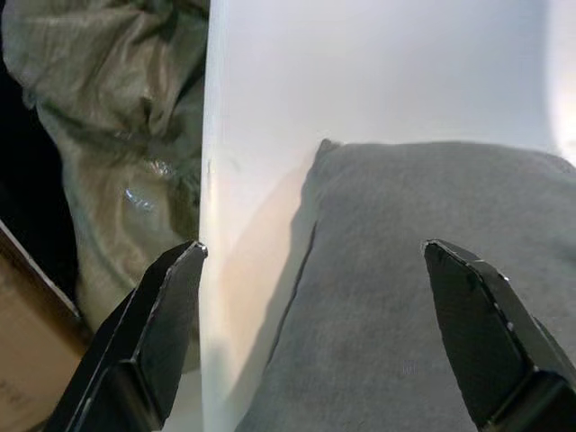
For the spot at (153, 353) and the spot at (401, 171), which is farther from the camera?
spot at (401, 171)
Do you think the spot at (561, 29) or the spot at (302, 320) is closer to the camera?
spot at (302, 320)
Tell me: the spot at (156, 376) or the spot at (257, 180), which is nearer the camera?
spot at (156, 376)
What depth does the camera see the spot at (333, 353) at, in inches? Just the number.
8.6
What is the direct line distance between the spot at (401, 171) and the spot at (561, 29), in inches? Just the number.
8.5
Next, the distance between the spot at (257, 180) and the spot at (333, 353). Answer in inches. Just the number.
7.7
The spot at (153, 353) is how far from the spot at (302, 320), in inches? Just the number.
7.0
